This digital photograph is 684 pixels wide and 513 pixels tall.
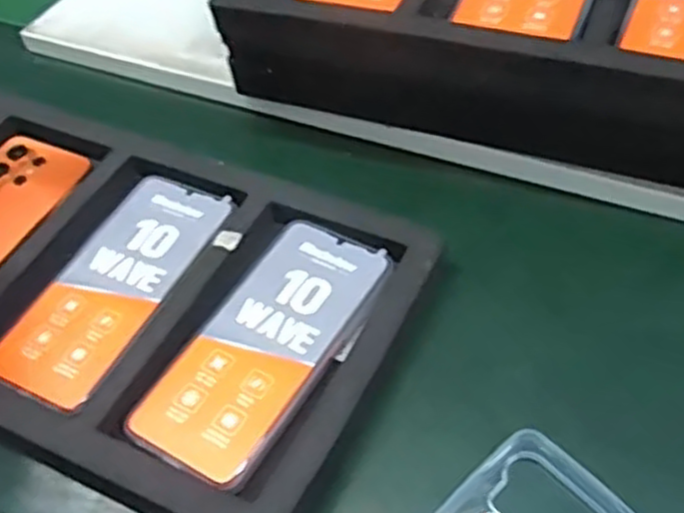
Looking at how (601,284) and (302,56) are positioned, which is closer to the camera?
(601,284)

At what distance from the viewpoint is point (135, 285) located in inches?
18.83

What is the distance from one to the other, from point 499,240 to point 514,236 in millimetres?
10

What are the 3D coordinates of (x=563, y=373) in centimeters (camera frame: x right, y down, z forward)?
(13.1, 7.0, 43.0)

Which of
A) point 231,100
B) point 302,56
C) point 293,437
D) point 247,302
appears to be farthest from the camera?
point 231,100

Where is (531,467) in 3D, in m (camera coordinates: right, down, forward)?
(0.101, 0.112, 0.384)

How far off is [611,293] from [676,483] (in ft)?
0.393

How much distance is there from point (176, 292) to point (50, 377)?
0.283 ft

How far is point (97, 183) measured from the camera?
1.765 ft

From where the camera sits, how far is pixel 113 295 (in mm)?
476

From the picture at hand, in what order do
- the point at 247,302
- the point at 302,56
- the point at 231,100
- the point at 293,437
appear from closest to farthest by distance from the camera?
the point at 293,437
the point at 247,302
the point at 302,56
the point at 231,100

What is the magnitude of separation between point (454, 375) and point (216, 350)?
0.459ft

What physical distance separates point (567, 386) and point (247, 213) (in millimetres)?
230

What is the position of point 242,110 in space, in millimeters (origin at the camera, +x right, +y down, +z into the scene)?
(-76, -113, 598)

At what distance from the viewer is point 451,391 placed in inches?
16.64

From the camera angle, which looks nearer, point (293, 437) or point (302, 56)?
point (293, 437)

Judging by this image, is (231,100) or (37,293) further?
(231,100)

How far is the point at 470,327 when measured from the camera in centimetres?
44.9

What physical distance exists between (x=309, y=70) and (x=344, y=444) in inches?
10.27

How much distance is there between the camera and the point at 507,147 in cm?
50.8

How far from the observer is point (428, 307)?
1.492ft

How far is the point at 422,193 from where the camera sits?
53.3cm

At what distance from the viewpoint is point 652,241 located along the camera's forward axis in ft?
1.536
